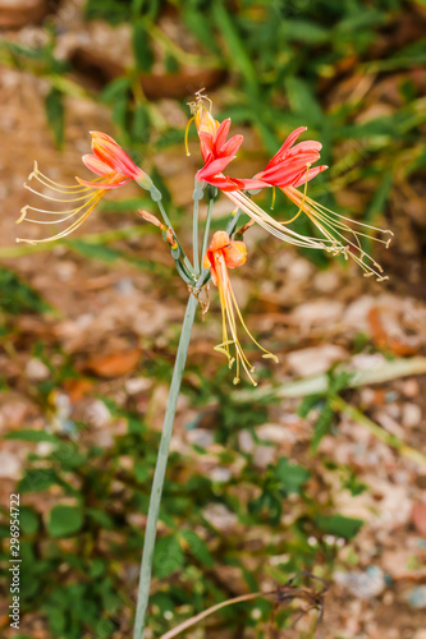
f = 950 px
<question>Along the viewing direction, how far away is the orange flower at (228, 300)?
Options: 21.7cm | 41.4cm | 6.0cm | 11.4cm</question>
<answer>41.4cm</answer>
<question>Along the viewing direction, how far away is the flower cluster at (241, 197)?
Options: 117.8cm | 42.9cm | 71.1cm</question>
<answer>42.9cm</answer>
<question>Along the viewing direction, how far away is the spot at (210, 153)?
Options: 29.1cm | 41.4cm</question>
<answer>41.4cm</answer>
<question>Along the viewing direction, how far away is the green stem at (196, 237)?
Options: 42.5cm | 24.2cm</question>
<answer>42.5cm</answer>
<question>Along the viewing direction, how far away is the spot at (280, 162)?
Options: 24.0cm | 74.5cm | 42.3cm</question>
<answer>42.3cm</answer>
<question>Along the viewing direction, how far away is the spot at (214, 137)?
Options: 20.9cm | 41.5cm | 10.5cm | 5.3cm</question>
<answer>41.5cm</answer>
